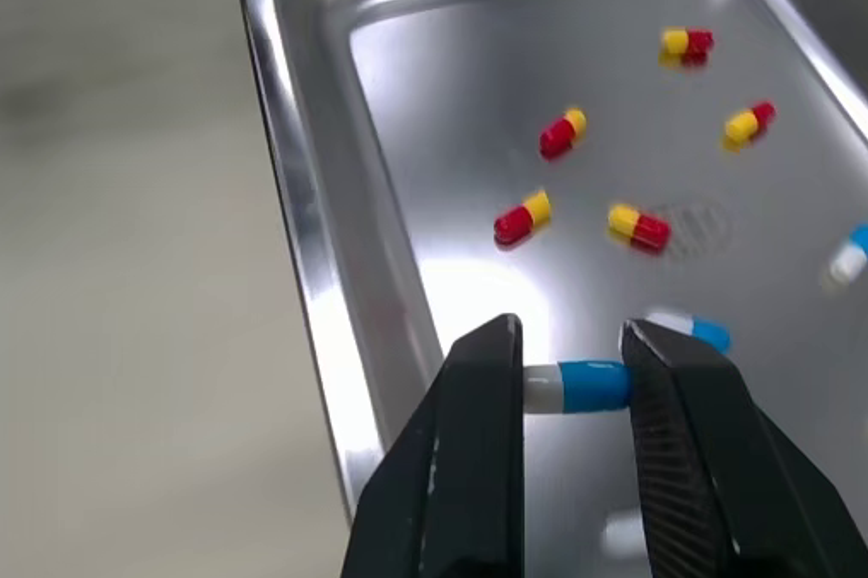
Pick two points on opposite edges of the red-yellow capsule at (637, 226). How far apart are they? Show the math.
Real size: about 1.9 cm
Edges: (609, 214), (668, 239)
Size in pixels = sqrt((668 - 609)^2 + (239 - 214)^2) = 64 px
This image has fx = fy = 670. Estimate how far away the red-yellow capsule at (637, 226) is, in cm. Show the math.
Depth = focal length * real size / size in pixels = 670 * 1.9 / 64 = 19.9 cm
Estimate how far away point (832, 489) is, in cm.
6.6
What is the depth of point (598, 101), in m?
0.23
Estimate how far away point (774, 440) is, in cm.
7.0
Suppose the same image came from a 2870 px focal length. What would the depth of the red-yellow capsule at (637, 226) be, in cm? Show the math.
Depth = focal length * real size / size in pixels = 2870 * 1.9 / 64 = 85.2 cm
